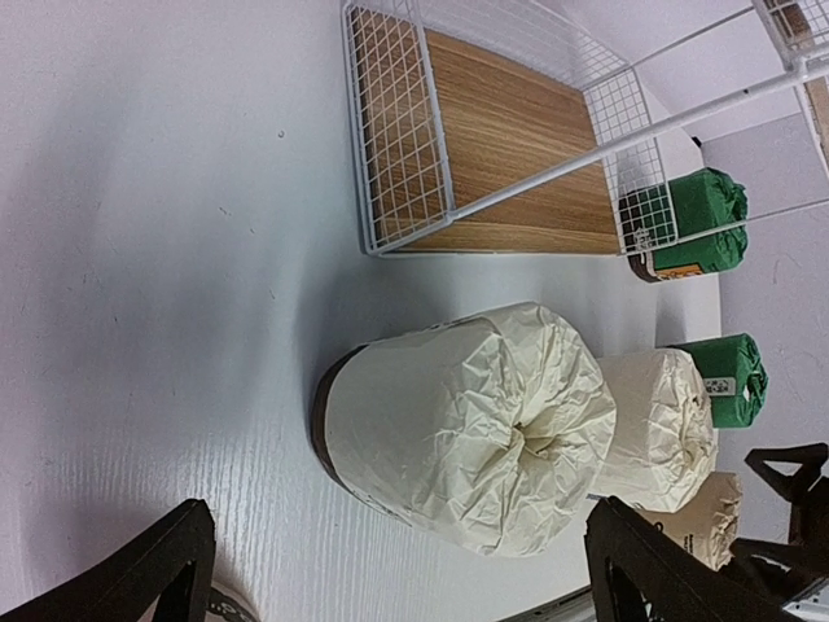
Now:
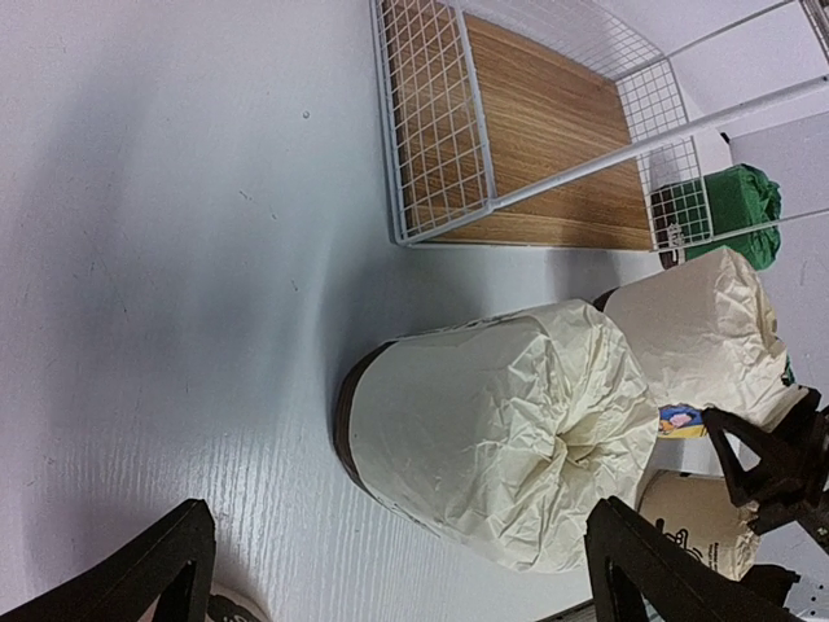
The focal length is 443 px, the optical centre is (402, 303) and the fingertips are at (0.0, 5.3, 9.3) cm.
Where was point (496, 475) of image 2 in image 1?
[454, 461]
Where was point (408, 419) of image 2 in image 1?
[376, 414]
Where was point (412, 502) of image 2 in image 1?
[383, 491]
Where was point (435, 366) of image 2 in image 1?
[400, 365]
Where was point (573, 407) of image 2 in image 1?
[527, 400]
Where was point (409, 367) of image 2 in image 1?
[377, 367]
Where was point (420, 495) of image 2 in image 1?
[389, 484]
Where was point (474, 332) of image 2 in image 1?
[435, 333]
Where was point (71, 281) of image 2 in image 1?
[65, 292]
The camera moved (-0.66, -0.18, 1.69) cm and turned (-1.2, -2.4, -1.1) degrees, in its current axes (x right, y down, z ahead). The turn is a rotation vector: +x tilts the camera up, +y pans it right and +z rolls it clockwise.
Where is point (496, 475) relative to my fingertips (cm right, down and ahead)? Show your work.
In image 1: (454, 461)
Lens distortion: too large to triangulate
Depth ≈ 13.1 cm
Right of the camera ≈ 3.0 cm
Down from the camera ≈ 5.5 cm
From the fingertips = (right, down, depth) - fingertips = (3.0, 5.5, 13.1) - (0.0, 5.3, 9.3) = (3.0, 0.2, 3.8) cm
Between the fingers? no
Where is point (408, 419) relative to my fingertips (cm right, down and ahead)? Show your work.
In image 1: (376, 414)
Lens distortion: too large to triangulate
Depth ≈ 16.6 cm
Right of the camera ≈ 0.2 cm
Down from the camera ≈ 4.5 cm
From the fingertips = (right, down, depth) - fingertips = (0.2, 4.5, 16.6) - (0.0, 5.3, 9.3) = (0.2, -0.8, 7.3) cm
Between the fingers? no
